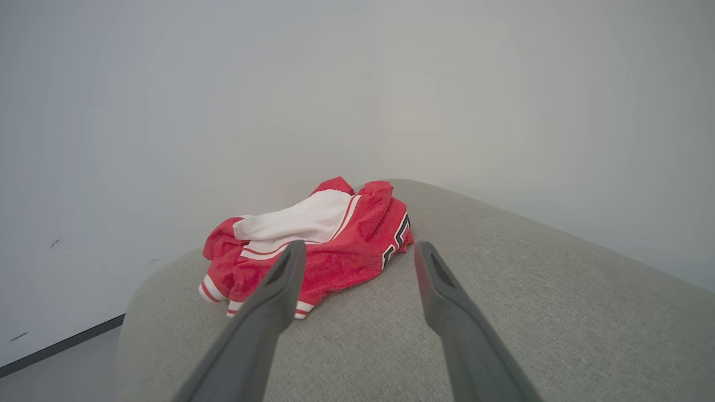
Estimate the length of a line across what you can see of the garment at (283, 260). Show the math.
Real size: about 23.9 cm
Edges: (200, 293), (406, 214)
Apparent size = sqrt((406 - 200)^2 + (293 - 214)^2) = 221 px
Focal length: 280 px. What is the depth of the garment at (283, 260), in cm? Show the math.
Distance from the camera = focal length * real size / apparent size = 280 * 23.9 / 221 = 30.3 cm
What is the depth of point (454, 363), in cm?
7.1
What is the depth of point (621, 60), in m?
0.35
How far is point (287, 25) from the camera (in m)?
0.68
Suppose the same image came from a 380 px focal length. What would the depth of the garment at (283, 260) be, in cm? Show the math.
Distance from the camera = focal length * real size / apparent size = 380 * 23.9 / 221 = 41.1 cm
